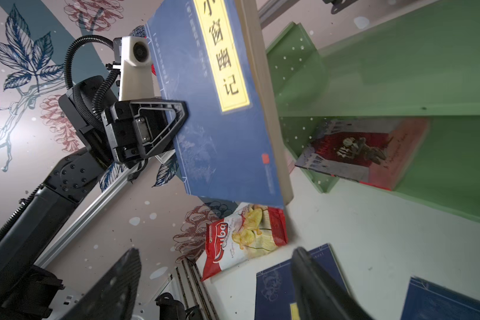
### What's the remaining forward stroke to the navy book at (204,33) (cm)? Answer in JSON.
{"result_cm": 12.0}

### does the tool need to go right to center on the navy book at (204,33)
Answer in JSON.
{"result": false}

